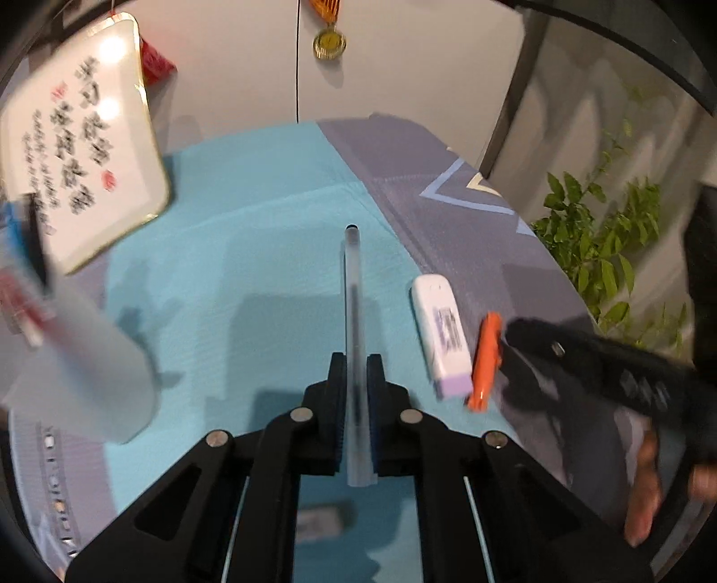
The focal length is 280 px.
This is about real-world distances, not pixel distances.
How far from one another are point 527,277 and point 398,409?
189 mm

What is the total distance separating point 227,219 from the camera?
0.21 m

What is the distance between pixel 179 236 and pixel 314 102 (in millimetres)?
435

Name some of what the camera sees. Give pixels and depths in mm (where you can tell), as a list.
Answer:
- white container (90,359)
- turquoise cloth (269,251): 195 mm
- clear gel pen (354,314)

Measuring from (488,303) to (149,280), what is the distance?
0.861ft

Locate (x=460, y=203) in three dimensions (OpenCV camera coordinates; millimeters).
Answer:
(101, -90, 252)

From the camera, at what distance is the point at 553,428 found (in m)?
0.13

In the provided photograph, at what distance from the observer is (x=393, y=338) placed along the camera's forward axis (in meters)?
0.17

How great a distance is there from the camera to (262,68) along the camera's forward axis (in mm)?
361

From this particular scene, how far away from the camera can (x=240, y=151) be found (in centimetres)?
27.8

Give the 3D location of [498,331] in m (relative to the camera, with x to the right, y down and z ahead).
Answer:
(0.092, 0.025, 0.165)

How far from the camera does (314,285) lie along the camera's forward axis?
0.599ft

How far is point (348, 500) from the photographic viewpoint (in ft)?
0.36

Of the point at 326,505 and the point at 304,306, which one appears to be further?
the point at 304,306

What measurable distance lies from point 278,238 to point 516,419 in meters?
0.21

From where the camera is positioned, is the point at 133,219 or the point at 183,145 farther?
the point at 183,145

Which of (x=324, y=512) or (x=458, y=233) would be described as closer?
(x=324, y=512)

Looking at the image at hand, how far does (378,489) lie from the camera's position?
4.53 inches
